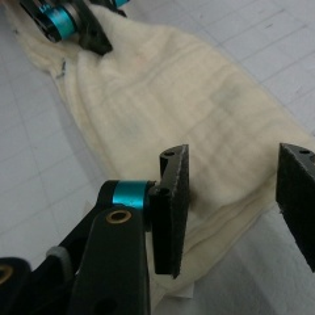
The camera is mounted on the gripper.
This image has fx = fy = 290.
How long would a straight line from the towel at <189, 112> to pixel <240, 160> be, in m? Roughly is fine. 0.04 meters
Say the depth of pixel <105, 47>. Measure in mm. The camera is 163 millimeters from pixel <105, 47>.
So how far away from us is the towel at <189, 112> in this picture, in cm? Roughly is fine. The camera is 12 centimeters from the towel at <189, 112>.
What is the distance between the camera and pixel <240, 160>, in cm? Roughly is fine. Estimated at 10 centimeters.
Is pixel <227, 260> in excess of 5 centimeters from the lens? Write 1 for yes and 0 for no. 1
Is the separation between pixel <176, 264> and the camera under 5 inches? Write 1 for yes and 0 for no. 1
